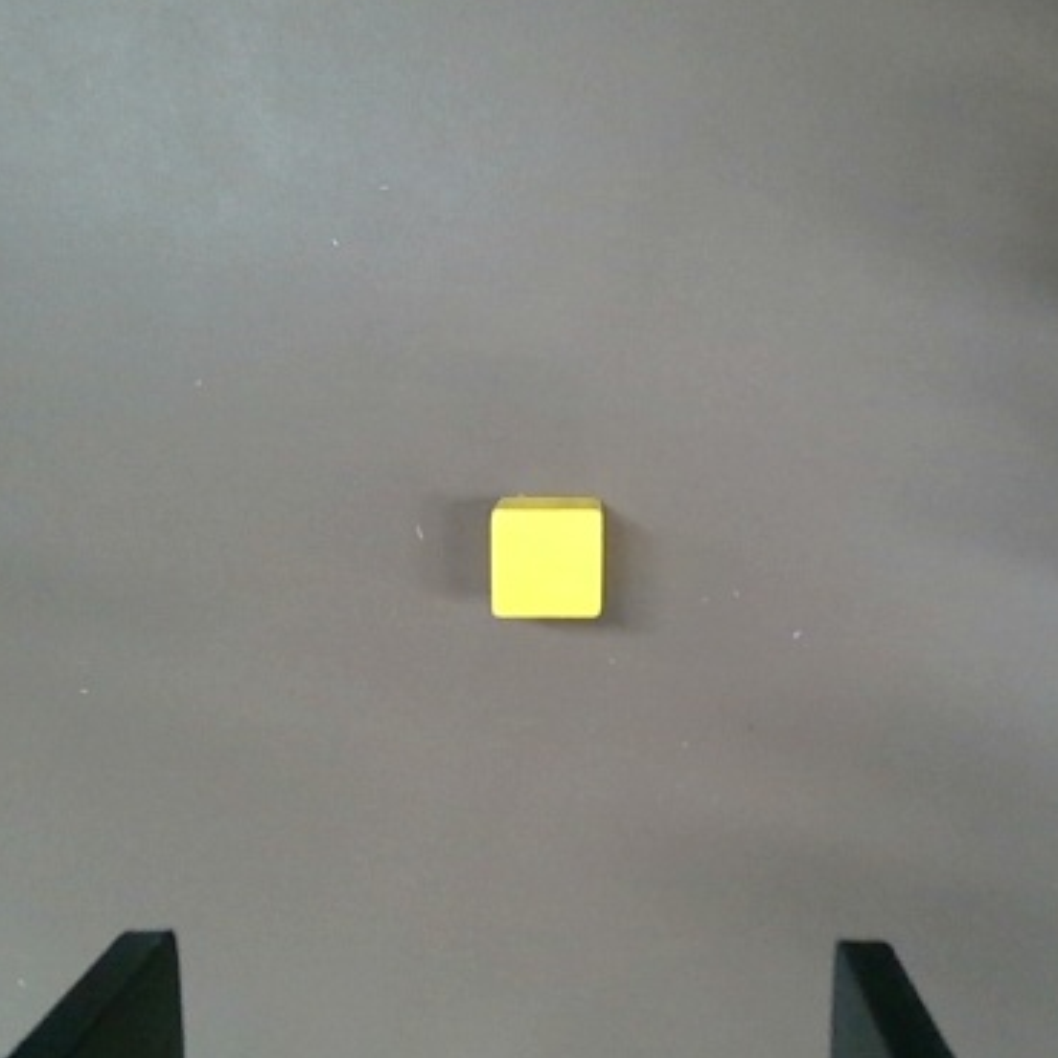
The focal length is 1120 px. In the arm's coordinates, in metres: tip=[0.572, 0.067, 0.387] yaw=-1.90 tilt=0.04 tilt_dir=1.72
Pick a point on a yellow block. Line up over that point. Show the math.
Yellow block: at (547, 562)
Where the gripper would land: (589, 591)
Error right in the image ≈ -0.018 m
Error up in the image ≈ 0.014 m
Image right, in the arm's axes = (cos(yaw), sin(yaw)) = (cos(-1.90), sin(-1.90)) = (-0.323, -0.946)
Image up, in the arm's axes = (-sin(yaw), cos(yaw)) = (0.946, -0.323)
Move = error right × image right + error up × image up = -0.018 × (-0.323, -0.946) + 0.014 × (0.946, -0.323) = (0.019, 0.013) m
New position = tip + move = (0.572, 0.067) + (0.019, 0.013) = (0.591, 0.080) m
Distance to move = √(0.019² + 0.013²) = 0.023 m
Lined up already (within 0.02 m)? 0.023 ≥ 0.02, so no
